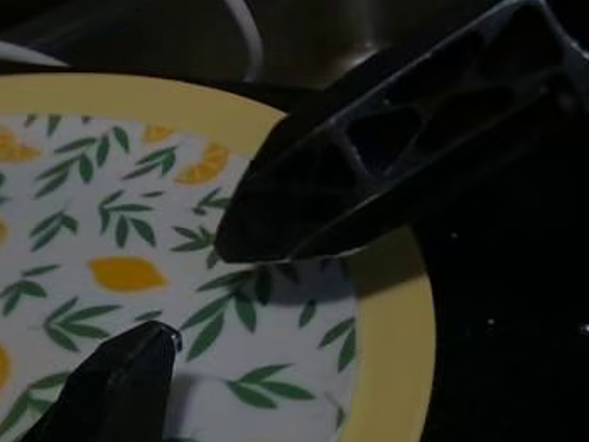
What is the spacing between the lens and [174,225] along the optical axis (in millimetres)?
163

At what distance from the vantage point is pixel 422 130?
0.371 ft

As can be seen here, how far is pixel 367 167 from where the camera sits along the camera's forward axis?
0.118m

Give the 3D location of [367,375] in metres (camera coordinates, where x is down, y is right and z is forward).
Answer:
(0.027, 0.013, 0.117)

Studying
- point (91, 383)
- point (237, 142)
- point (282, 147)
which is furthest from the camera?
point (237, 142)

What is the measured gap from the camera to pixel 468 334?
131 millimetres

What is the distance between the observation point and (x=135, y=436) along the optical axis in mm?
92

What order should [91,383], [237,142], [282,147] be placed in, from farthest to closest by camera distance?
1. [237,142]
2. [282,147]
3. [91,383]

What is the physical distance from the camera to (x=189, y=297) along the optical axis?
0.142 m

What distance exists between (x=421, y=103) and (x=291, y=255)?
0.039 meters

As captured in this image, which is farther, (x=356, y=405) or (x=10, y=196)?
(x=10, y=196)

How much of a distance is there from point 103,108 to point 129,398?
0.128 metres

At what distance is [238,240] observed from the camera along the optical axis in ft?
0.439

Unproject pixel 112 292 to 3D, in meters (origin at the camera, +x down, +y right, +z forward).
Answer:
(0.015, -0.039, 0.149)

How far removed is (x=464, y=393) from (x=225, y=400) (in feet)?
0.139

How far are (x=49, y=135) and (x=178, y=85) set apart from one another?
1.53 inches

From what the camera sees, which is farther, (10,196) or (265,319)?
(10,196)

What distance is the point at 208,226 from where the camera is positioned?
0.158m

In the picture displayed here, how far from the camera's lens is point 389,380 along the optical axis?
115 mm

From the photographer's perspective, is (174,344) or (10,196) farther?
(10,196)

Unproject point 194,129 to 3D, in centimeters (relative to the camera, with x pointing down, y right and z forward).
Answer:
(-2.4, -2.5, 18.1)

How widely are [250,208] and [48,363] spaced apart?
48 mm

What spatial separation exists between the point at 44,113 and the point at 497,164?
140mm
